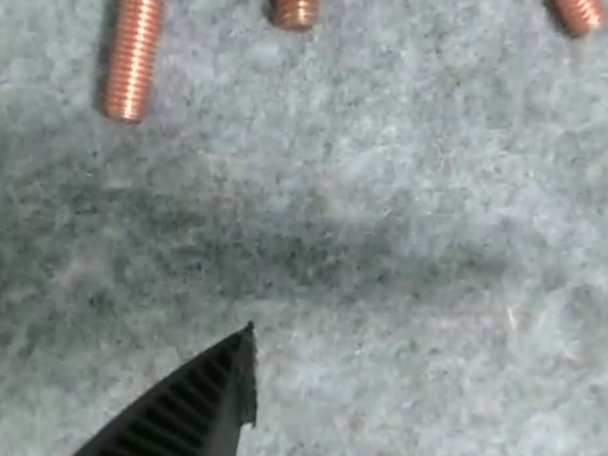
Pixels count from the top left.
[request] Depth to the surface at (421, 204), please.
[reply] 14.3 cm from the camera.
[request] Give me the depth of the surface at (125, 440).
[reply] 9.3 cm, roughly.
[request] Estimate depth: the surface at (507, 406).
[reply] 14.5 cm.
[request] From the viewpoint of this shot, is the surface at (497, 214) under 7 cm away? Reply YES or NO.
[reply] NO.
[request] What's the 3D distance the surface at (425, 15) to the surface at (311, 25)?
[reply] Around 2.8 cm.
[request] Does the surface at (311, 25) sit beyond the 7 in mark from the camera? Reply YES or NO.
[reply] NO.
